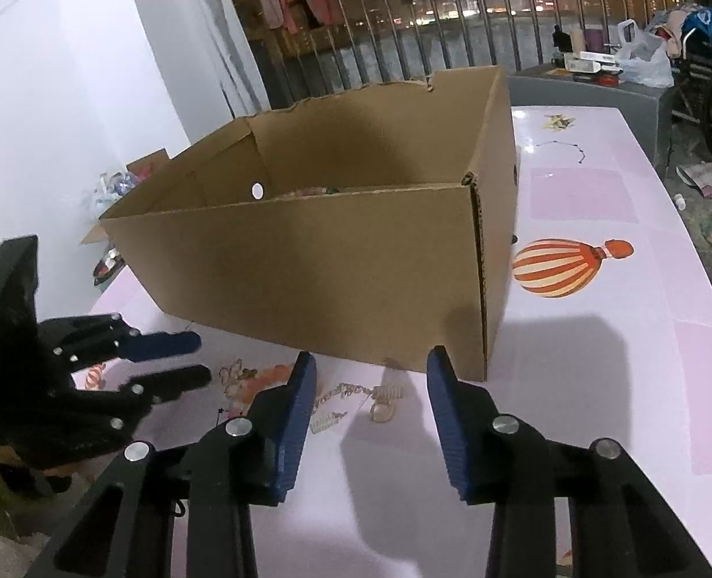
Quick one: depth of the open cardboard box at (345, 251)? Roughly is fine. Spell it out.

fourteen centimetres

Quick one: depth of the glossy pink table at (602, 383)? Roughly is fine. Spell it out.

fifteen centimetres

Quick one: depth of the spot at pixel (210, 280)? Roughly is fine. Spell it out.

twenty-one centimetres

